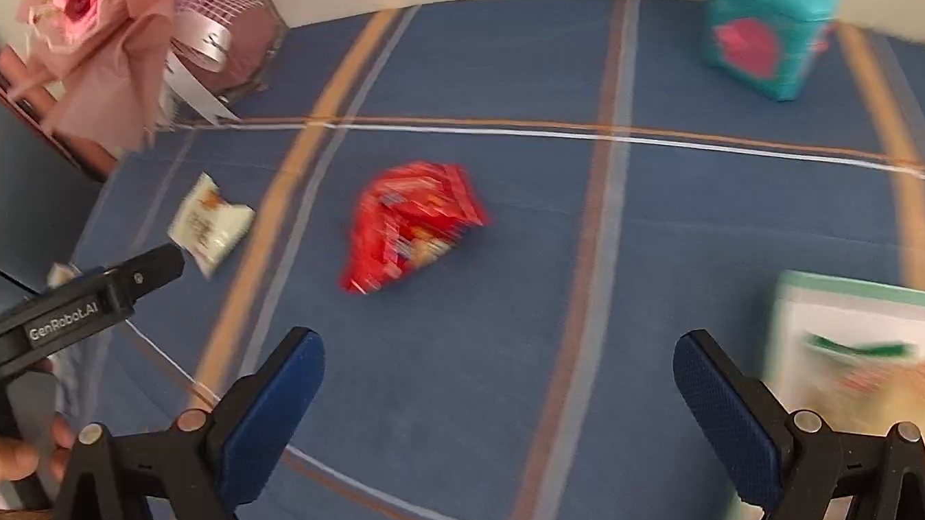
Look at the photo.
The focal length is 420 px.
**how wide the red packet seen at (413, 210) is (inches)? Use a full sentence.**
The span of the red packet seen at (413, 210) from edge to edge is 2.8 inches.

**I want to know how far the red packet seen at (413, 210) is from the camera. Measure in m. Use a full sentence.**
The z-distance from the camera to the red packet seen at (413, 210) is 0.198 meters.

